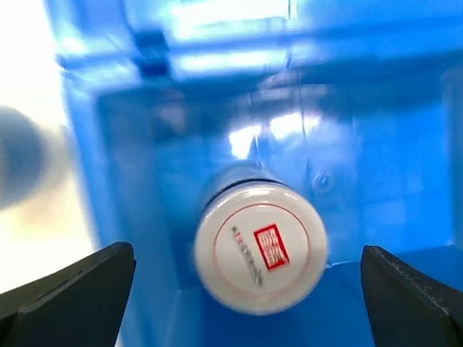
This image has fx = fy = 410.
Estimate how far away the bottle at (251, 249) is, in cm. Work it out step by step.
Real size ≈ 6.3 cm
Opposite edges: (216, 297), (295, 192)
Apparent size = √((295 - 216)² + (297 - 192)²) = 131 px
Distance = focal length × real size / apparent size = 410 × 6.3 / 131 = 19.7 cm
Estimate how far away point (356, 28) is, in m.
0.171
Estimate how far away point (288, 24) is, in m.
0.168
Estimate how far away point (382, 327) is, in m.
0.123
